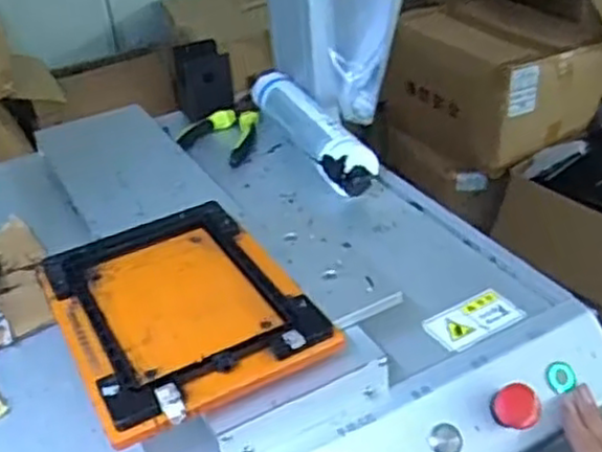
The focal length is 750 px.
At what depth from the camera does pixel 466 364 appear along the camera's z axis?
50.8 centimetres

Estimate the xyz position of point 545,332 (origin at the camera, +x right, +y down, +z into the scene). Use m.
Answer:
(0.174, 0.075, 0.531)

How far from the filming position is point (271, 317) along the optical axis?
0.49 m

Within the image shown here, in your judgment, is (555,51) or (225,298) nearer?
(225,298)

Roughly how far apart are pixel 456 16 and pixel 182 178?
167.9cm

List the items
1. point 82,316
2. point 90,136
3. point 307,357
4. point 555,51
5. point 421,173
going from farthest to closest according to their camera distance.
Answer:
point 421,173, point 555,51, point 90,136, point 82,316, point 307,357

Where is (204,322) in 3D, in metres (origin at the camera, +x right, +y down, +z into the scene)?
(-0.064, 0.064, 0.496)

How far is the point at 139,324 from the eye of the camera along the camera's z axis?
0.50 metres

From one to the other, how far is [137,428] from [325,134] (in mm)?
370

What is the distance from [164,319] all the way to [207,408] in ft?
0.27

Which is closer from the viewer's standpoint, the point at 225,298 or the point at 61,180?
the point at 225,298

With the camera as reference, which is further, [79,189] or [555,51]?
[555,51]

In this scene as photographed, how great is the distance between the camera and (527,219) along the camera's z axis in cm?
175.9

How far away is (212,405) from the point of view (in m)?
0.44

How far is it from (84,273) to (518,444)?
0.33 metres

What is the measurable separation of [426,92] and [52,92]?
3.176 feet

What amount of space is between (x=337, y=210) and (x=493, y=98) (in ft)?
3.94

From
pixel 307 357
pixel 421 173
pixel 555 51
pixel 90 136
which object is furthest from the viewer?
pixel 421 173

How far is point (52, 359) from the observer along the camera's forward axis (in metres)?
0.54

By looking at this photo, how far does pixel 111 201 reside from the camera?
0.67 meters

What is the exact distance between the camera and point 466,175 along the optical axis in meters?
1.95

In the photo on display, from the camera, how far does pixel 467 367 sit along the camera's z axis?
507 mm

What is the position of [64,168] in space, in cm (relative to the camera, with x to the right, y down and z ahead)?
(-23.8, -5.7, 74.8)
